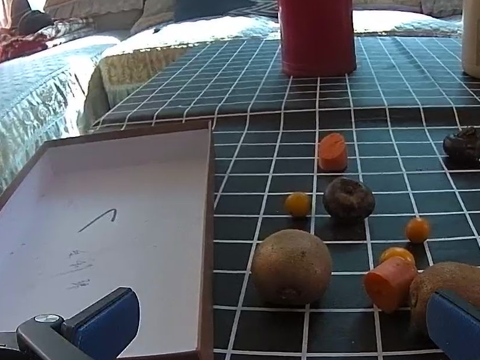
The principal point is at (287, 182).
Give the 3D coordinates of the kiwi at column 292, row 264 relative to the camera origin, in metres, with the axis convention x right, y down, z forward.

(0.004, 0.046, 0.261)

